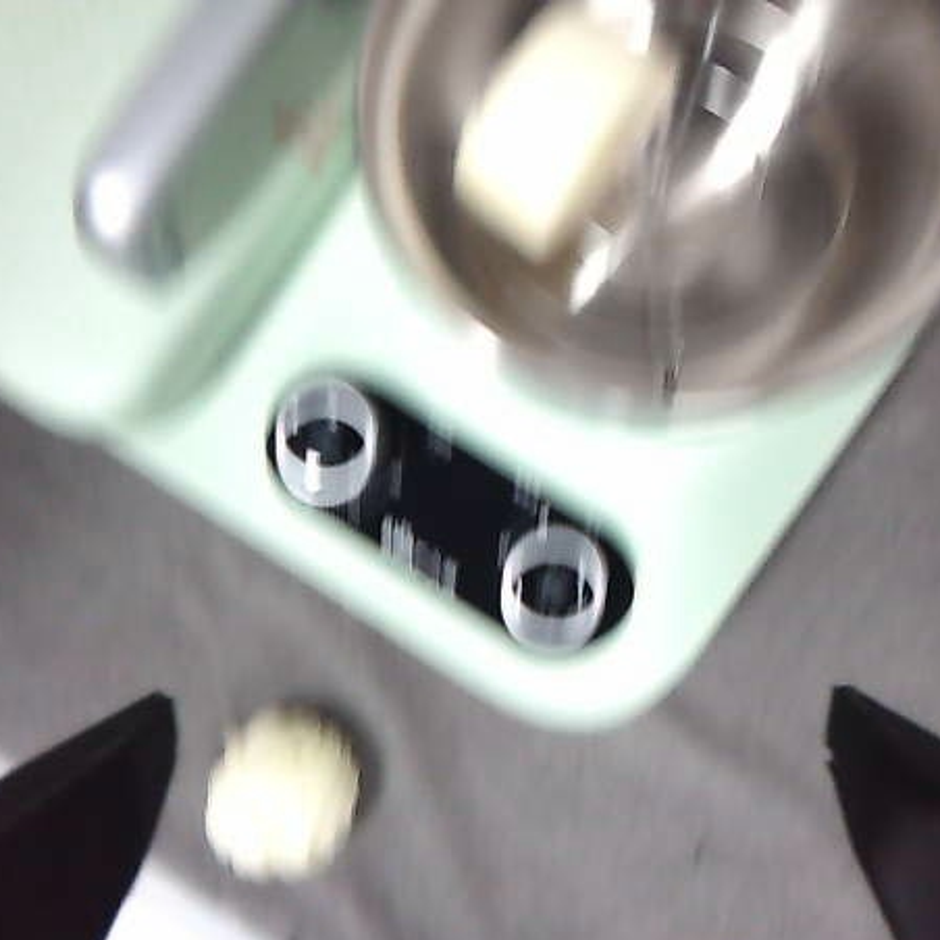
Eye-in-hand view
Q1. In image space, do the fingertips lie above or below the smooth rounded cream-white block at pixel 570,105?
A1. below

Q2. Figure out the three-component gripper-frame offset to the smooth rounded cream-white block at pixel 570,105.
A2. 1.7 cm right; 7.8 cm up; 15.0 cm forward

